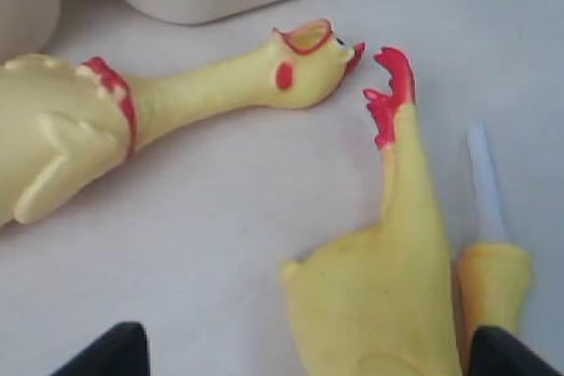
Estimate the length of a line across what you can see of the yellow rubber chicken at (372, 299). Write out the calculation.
Real span ~ 7.5 cm
Edges: (288, 314), (451, 286)
Span in the image = sqrt((451 - 288)**2 + (314 - 286)**2) = 165 px
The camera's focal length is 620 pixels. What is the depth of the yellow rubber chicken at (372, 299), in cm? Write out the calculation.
Depth = focal length * real span / span in the image = 620 * 7.5 / 165 = 28.2 cm
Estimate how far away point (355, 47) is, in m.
0.381
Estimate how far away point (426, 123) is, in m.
0.413
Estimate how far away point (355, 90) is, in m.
0.405
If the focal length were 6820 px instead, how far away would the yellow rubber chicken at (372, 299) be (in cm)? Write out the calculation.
Depth = focal length * real span / span in the image = 6820 * 7.5 / 165 = 310.0 cm
